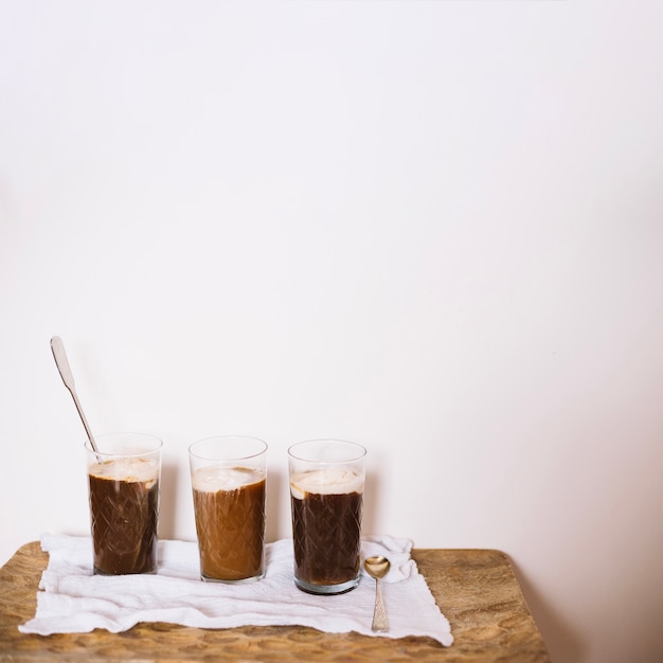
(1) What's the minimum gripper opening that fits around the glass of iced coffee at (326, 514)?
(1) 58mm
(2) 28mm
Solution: 1
